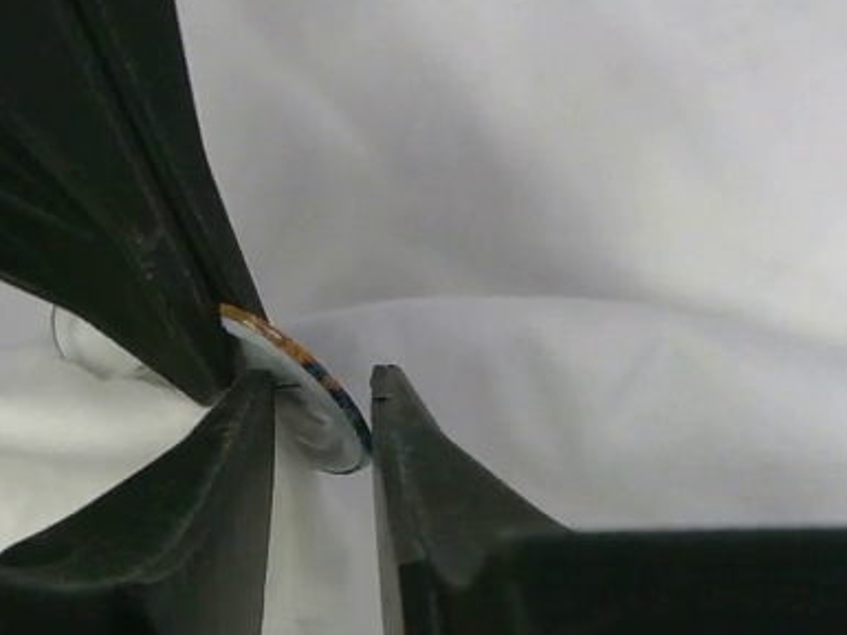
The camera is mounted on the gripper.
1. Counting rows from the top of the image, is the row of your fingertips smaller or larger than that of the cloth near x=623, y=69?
larger
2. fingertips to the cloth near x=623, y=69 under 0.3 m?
yes
